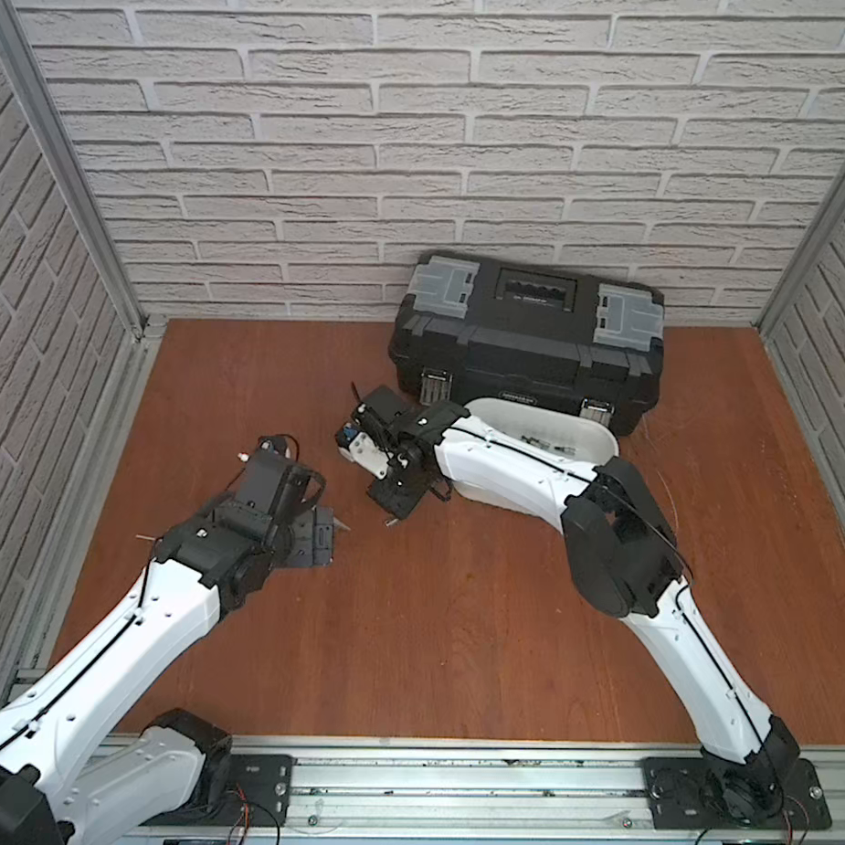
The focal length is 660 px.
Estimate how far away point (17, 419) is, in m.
0.907
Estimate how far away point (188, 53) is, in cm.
89.1
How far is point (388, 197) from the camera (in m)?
1.066
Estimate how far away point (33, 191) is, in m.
0.943
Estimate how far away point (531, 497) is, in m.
0.641
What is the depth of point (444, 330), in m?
0.994
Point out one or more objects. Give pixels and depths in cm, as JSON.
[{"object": "black plastic toolbox", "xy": [468, 328], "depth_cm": 97.8}, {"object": "aluminium front rail", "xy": [121, 788], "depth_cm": 53.8}]
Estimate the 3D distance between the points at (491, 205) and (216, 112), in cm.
43.7
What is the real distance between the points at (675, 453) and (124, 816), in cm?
86.6
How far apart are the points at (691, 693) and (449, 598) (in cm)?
34.3
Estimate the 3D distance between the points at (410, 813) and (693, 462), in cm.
64.4
